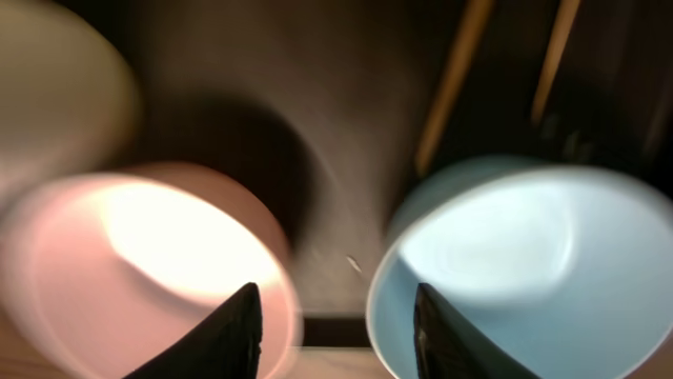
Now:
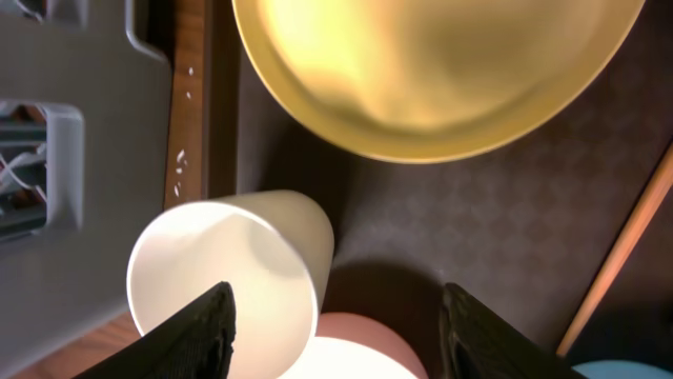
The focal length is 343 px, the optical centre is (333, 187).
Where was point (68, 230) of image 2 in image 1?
out of view
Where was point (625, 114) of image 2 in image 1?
out of view
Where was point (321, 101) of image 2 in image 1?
out of view
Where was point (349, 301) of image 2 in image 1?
[170, 152]
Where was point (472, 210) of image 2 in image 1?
out of view
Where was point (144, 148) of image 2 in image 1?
out of view
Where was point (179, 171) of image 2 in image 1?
out of view
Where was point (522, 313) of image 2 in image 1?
[371, 125]
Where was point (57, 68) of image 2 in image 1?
out of view
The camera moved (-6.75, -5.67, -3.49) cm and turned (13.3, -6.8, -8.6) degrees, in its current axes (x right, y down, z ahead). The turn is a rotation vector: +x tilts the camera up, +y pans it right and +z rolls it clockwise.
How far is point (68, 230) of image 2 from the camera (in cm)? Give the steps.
In image 1: out of view, so can't triangulate
Depth by eye: about 16.4 cm
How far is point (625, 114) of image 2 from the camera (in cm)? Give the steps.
In image 1: out of view, so can't triangulate
Depth by eye: about 16.3 cm
